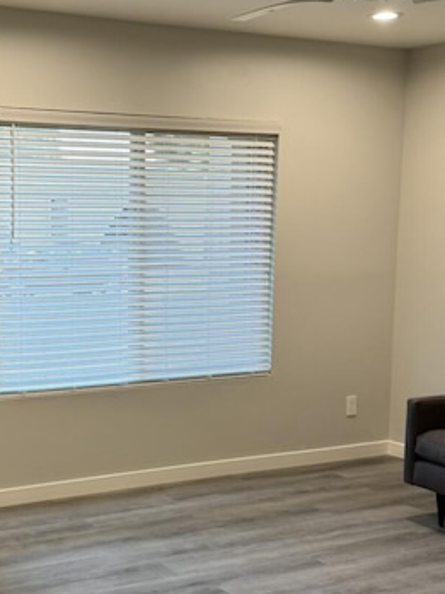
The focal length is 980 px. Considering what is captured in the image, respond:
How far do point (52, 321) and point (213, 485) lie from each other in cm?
138

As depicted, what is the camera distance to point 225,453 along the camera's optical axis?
19.2ft

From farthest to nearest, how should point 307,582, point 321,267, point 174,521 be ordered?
point 321,267 > point 174,521 > point 307,582

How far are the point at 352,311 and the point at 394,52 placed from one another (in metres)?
1.60

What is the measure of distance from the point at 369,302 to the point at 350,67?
144 centimetres

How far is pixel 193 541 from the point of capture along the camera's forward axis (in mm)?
4587

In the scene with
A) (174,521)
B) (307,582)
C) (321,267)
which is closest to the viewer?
(307,582)

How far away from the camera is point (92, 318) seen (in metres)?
5.28

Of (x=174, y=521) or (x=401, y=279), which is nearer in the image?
(x=174, y=521)

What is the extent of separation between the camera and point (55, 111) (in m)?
5.06

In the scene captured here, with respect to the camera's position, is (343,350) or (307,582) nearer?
(307,582)

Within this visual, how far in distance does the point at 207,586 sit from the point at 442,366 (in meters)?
2.71

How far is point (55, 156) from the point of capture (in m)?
5.11

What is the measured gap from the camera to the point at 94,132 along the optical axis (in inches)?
206

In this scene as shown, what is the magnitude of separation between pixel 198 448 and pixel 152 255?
117 cm

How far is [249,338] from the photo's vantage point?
590cm

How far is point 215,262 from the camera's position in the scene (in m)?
5.72

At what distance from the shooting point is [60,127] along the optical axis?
201 inches

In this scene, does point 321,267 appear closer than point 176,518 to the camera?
No

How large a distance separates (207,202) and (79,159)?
33.2 inches

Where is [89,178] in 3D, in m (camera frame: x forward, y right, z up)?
(5.23, -0.71, 0.63)

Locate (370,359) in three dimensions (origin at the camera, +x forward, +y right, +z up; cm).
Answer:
(642, 94, -41)

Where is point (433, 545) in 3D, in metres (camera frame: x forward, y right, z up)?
(4.69, 0.99, -1.17)
